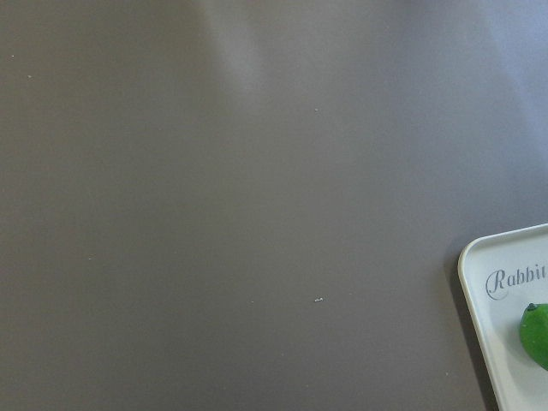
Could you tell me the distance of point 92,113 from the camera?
379 mm

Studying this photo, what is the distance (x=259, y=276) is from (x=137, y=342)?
117 mm

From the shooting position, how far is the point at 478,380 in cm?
37.1

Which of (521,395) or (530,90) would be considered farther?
(530,90)

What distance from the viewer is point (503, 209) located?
42.1cm

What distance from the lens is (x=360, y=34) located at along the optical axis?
1.475ft

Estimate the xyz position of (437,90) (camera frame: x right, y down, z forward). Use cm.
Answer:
(18.2, -13.2, 44.6)

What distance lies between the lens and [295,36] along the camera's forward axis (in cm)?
43.6

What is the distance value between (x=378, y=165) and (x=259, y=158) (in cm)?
12.4

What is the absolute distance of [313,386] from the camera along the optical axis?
0.348 meters

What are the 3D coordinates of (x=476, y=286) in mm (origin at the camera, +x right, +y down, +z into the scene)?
(199, 78, 393)

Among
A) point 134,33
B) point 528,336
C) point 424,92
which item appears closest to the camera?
point 528,336

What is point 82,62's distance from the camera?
15.37 inches

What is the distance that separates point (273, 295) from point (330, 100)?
0.693ft

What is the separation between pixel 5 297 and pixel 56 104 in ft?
0.590

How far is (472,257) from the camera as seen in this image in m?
0.398

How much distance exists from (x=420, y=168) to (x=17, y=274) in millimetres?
392

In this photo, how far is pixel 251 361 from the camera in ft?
1.133

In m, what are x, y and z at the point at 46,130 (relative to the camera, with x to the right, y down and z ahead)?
(-0.211, -0.072, 0.368)

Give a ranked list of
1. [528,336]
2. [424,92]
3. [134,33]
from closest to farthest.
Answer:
[528,336], [134,33], [424,92]

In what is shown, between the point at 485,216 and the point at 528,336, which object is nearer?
the point at 528,336

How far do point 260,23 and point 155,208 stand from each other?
232 mm

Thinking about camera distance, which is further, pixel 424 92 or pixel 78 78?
pixel 424 92
